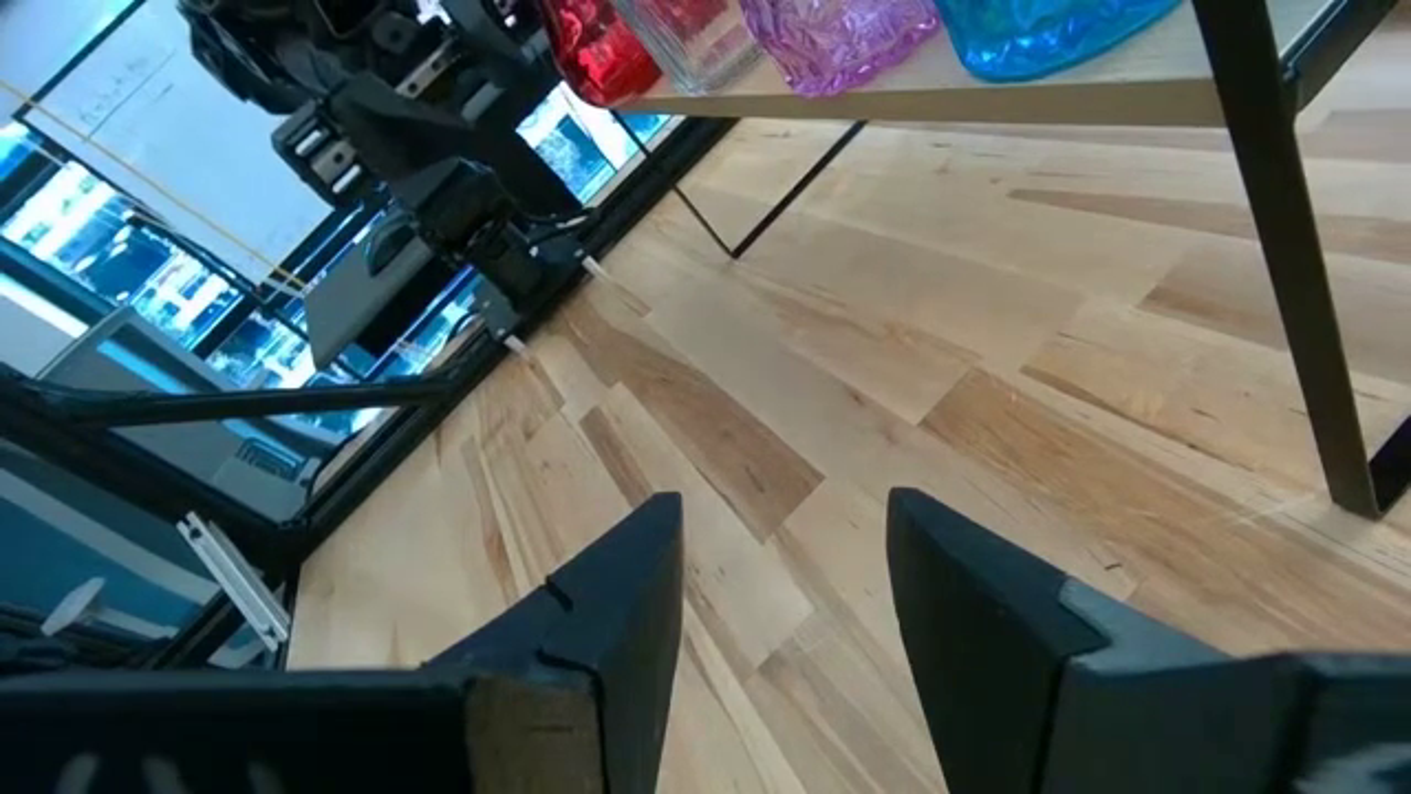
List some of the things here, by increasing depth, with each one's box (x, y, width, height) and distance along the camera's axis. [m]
1. wooden shelf with black legs: [631, 0, 780, 518], 0.121 m
2. clear glass cup: [613, 0, 148, 95], 0.305 m

